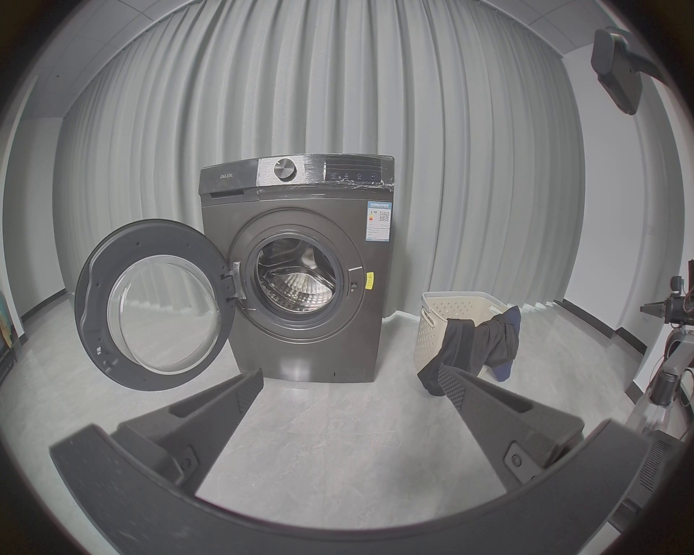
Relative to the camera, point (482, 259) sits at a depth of 1.16 m.
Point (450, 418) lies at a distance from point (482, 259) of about 1.07 m.
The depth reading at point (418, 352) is 0.80 m.
